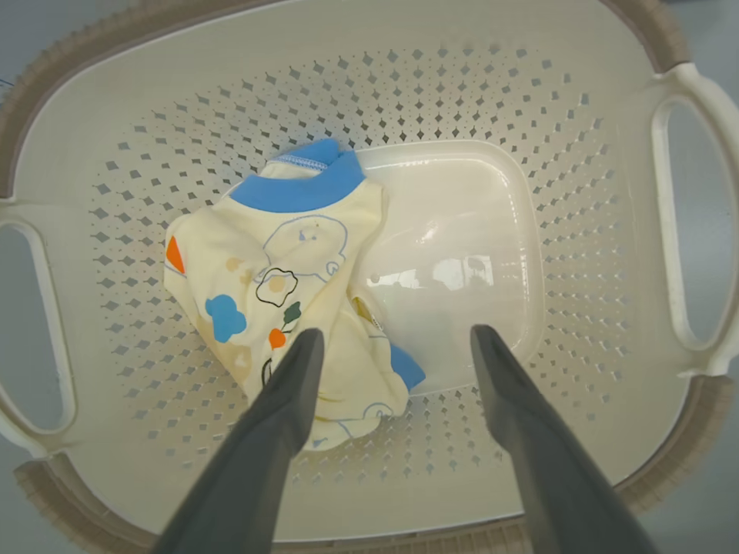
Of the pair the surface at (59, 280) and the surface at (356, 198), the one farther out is the surface at (356, 198).
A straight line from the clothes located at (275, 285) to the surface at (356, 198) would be 76 mm long.
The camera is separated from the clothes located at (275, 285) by 240 mm.
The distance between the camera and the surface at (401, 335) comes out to 269 mm.
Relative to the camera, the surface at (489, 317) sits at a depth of 270 mm.
